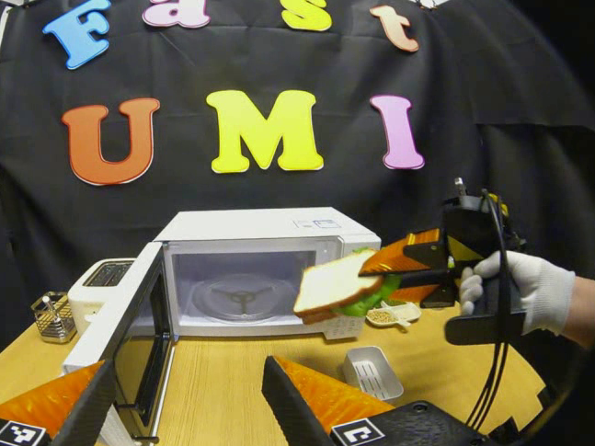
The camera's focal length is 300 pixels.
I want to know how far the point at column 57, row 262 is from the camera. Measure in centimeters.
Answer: The point at column 57, row 262 sits about 70.0 cm away.
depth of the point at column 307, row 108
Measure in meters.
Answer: I'd say 0.919 m.
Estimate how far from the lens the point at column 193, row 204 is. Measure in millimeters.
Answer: Approximately 847 mm.
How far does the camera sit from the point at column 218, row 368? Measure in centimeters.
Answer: Around 45.9 cm.
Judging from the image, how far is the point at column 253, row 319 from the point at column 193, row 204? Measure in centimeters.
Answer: It's about 46.1 cm.
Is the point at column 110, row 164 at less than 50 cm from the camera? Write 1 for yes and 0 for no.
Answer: 0
